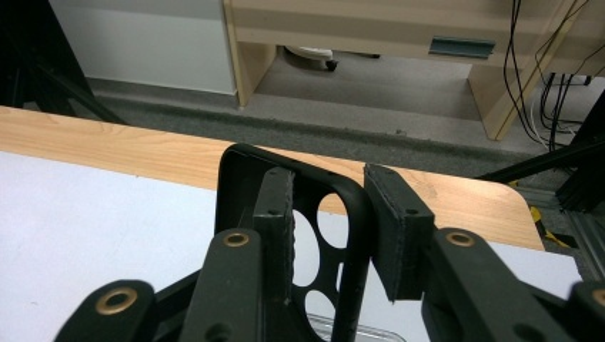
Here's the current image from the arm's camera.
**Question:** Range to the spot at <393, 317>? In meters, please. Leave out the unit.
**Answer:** 0.220

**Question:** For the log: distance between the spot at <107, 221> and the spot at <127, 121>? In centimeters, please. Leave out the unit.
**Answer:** 136.9

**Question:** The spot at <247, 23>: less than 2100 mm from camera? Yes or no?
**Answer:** yes

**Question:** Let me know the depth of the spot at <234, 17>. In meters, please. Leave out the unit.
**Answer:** 1.235

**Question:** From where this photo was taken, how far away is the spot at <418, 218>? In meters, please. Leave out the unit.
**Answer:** 0.074

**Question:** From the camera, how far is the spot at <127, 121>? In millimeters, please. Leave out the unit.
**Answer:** 1452

